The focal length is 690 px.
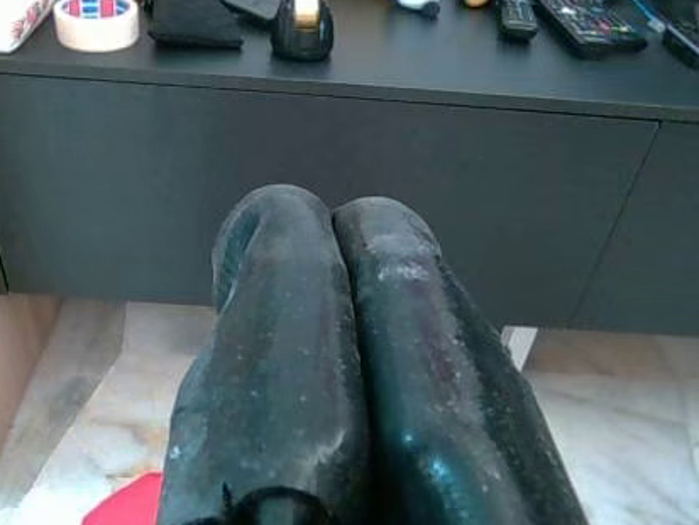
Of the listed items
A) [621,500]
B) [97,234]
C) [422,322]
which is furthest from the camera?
[621,500]

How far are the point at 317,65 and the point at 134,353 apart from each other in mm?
615

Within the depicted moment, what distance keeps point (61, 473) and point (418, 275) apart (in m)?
1.00

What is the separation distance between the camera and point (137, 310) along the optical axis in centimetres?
118.8

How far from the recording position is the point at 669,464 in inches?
42.36

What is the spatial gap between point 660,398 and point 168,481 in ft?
4.09

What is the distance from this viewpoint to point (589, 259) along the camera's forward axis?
2.885 ft

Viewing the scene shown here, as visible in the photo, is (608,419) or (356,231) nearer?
(356,231)

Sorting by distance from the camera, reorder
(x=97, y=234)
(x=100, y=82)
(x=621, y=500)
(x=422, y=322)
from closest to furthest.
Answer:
(x=422, y=322), (x=100, y=82), (x=97, y=234), (x=621, y=500)

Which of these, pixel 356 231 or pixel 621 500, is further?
pixel 621 500

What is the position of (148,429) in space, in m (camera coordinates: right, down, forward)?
(-0.302, 0.248, 1.004)

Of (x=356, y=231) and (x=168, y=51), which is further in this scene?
(x=168, y=51)

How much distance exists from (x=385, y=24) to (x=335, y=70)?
151 mm

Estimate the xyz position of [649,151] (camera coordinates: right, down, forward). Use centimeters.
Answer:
(33.4, -12.6, 78.4)

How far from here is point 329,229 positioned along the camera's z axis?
0.08m

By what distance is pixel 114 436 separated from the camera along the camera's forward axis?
986 millimetres

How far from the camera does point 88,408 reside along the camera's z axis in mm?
1018

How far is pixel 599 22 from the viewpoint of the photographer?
87.2 cm

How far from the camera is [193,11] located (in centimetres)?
75.2

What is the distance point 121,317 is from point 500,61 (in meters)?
0.76

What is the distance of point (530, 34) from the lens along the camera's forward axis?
839 millimetres

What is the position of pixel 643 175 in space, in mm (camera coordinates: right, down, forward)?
(335, -101, 803)

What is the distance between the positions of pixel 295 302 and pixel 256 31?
0.78m
